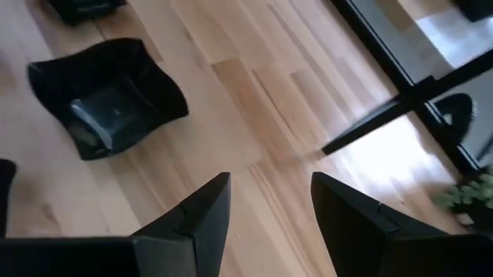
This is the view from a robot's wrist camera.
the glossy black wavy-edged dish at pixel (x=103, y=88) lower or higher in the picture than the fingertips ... higher
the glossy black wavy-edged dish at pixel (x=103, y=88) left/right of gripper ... left
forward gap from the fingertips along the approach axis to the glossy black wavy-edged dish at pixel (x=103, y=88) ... 10.6 cm
